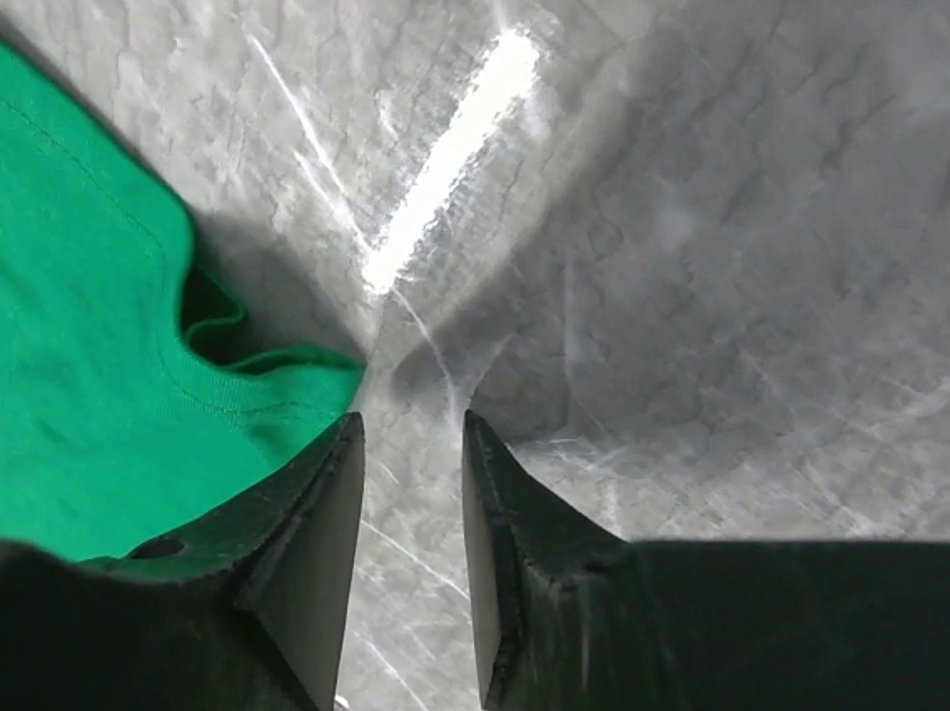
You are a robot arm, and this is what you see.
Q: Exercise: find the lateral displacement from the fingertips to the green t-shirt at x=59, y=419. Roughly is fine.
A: left 0.12 meters
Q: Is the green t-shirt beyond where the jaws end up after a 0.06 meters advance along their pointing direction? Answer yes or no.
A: no
